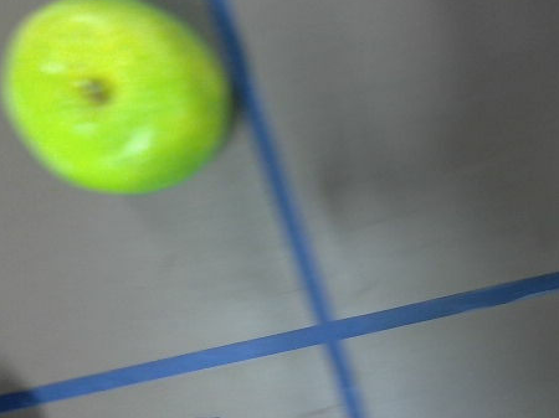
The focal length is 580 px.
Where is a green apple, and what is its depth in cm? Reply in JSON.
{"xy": [116, 96], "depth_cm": 21.8}
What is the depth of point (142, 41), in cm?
21.8
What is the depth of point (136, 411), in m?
0.305
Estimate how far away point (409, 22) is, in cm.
26.2
